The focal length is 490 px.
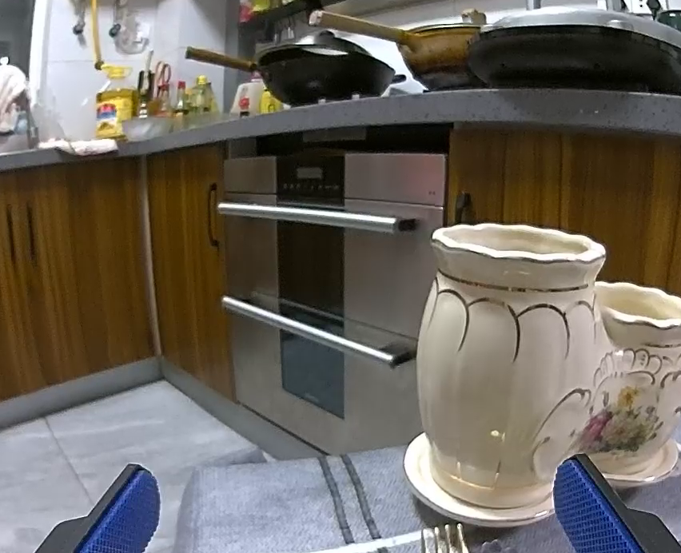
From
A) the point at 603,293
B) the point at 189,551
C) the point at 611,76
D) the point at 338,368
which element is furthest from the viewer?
the point at 338,368

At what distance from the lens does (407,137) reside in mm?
763

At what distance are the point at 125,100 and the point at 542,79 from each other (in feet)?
5.211

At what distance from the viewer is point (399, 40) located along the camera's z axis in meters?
0.871

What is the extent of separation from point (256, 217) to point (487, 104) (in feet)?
1.914

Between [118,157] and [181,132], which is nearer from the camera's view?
[181,132]

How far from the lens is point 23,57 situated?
5.186 feet

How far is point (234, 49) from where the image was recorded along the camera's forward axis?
1.829m

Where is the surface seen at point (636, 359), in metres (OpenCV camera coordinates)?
(0.155, 0.040, 0.222)

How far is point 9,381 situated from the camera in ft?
3.922

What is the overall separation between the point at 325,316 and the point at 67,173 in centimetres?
91.4

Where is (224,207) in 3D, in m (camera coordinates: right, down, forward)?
(-0.248, -0.150, 1.027)

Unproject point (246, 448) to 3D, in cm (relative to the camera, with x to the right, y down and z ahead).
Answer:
(-24.6, 44.0, 120.1)

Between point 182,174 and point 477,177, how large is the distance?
2.826ft

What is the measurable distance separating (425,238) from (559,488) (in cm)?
64.1

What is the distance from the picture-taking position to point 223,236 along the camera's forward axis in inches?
44.78

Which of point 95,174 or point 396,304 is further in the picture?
point 95,174

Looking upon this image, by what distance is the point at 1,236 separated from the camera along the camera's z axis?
3.716 feet

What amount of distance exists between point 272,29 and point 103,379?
4.583ft

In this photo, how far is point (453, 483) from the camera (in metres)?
0.239

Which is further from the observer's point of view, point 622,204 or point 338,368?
point 338,368

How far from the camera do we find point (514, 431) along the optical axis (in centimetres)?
20.5

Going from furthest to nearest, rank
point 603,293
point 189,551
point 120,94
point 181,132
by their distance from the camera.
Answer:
1. point 120,94
2. point 181,132
3. point 603,293
4. point 189,551
